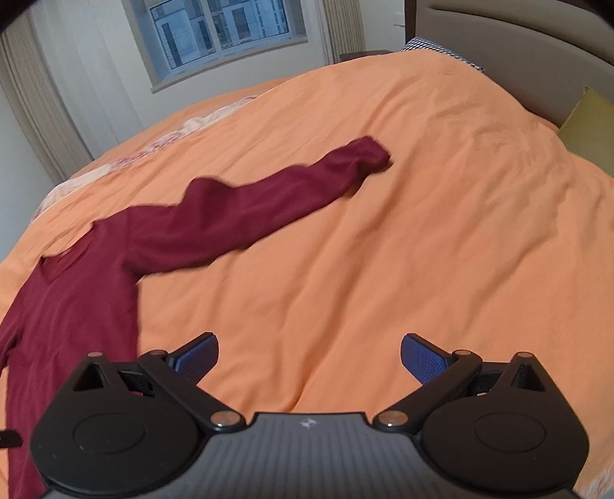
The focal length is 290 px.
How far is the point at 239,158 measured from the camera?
0.43 meters

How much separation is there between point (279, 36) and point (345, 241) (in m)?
2.88

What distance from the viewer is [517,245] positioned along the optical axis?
0.22 m

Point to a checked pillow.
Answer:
(441, 51)

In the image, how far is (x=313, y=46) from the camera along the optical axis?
6.801 ft

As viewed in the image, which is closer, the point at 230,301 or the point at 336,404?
the point at 336,404

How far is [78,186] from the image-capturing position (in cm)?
56.2

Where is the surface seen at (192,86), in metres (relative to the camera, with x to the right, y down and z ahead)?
(-0.979, -1.410, 2.046)

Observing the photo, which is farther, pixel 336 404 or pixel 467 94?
pixel 467 94

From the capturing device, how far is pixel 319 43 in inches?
79.38

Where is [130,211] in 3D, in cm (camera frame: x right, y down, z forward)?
(-30.1, -7.0, 42.3)

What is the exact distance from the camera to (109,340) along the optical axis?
0.922ft

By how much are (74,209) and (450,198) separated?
0.73 metres

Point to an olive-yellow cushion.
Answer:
[587,122]

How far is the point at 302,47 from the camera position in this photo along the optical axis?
2.08m

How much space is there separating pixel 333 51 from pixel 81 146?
235.6cm

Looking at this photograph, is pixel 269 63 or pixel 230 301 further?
pixel 269 63

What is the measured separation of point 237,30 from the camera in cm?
210.6

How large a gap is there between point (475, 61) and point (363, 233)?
1136 millimetres
